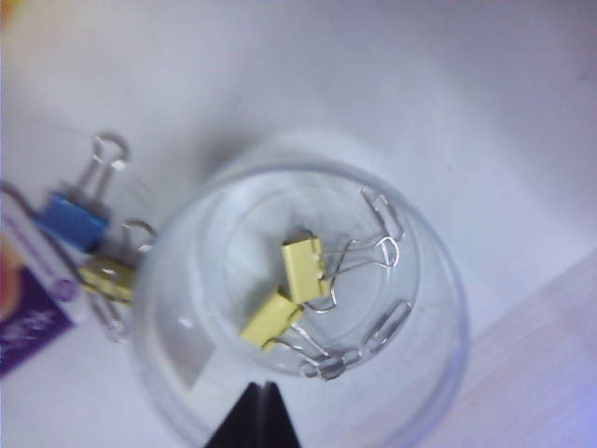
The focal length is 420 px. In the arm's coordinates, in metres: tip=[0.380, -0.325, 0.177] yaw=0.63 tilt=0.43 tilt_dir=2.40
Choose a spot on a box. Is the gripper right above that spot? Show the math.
Box: at (308, 308)
Going straight down, the gripper lands at: (301, 299)
Gap right in the picture: about 0.002 m
Gap up in the picture: about -0.008 m
Picture right, in the arm's axes = (cos(yaw), sin(yaw)) = (cos(0.63), sin(0.63)) = (0.808, 0.589)
Picture up, in the arm's axes = (-sin(yaw), cos(yaw)) = (-0.589, 0.808)
Move = gap right * picture right + gap up * picture up = 0.002 * (0.808, 0.589) + (-0.008) * (-0.589, 0.808) = (0.006, -0.005) m
New position = tip + move = (0.380, -0.325) + (0.006, -0.005) = (0.386, -0.330) m
Length of the move = sqrt(0.006^2 + (-0.005)^2) = 0.008 m
Lined up (within 0.02 m)? 0.008 < 0.02, so yes
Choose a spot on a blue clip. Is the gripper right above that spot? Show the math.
Blue clip: at (77, 216)
Going straight down, the gripper lands at: (301, 299)
Gap right in the picture: about -0.096 m
Gap up in the picture: about 0.032 m
Picture right, in the arm's axes = (cos(yaw), sin(yaw)) = (cos(0.63), sin(0.63)) = (0.808, 0.589)
Picture up, in the arm's axes = (-sin(yaw), cos(yaw)) = (-0.589, 0.808)
Move = gap right * picture right + gap up * picture up = -0.096 * (0.808, 0.589) + 0.032 * (-0.589, 0.808) = (-0.096, -0.031) m
New position = tip + move = (0.380, -0.325) + (-0.096, -0.031) = (0.284, -0.356) m
Length of the move = sqrt((-0.096)^2 + (-0.031)^2) = 0.101 m
Lined up (within 0.02 m)? 0.101 >= 0.02, so no
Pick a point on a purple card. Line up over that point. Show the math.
Purple card: at (27, 308)
Going straight down, the gripper lands at: (301, 299)
Gap right in the picture: about -0.123 m
Gap up in the picture: about -0.011 m
Picture right, in the arm's axes = (cos(yaw), sin(yaw)) = (cos(0.63), sin(0.63)) = (0.808, 0.589)
Picture up, in the arm's axes = (-sin(yaw), cos(yaw)) = (-0.589, 0.808)
Move = gap right * picture right + gap up * picture up = -0.123 * (0.808, 0.589) + (-0.011) * (-0.589, 0.808) = (-0.093, -0.081) m
New position = tip + move = (0.380, -0.325) + (-0.093, -0.081) = (0.287, -0.406) m
Length of the move = sqrt((-0.093)^2 + (-0.081)^2) = 0.123 m
Lined up already (within 0.02 m)? 0.123 >= 0.02, so no
